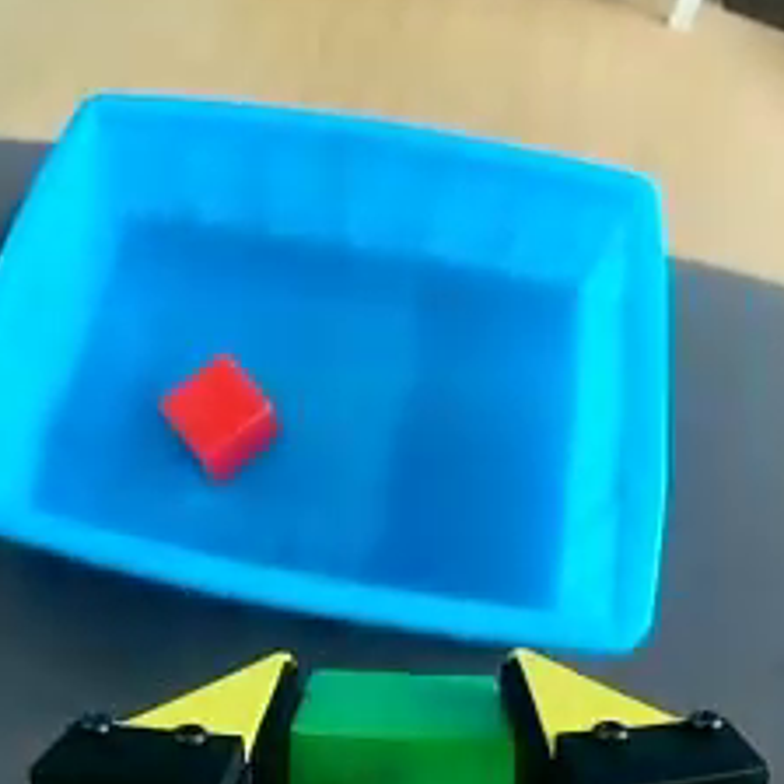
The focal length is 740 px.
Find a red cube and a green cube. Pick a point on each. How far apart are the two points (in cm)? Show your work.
Red cube: at (222, 414), depth ≈ 25.0 cm
Green cube: at (400, 775), depth ≈ 9.7 cm
Gap across the image ≈ 8.3 cm
Depth gap = 25.0 - 9.7 = 15.3 cm
Distance = √(gap across the image² + depth gap²) = √(8.3² + 15.3²) = 17.4 cm
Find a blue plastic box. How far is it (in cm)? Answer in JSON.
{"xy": [446, 302], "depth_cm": 31.1}
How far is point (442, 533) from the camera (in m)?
0.270
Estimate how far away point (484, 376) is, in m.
0.299
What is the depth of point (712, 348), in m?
0.316
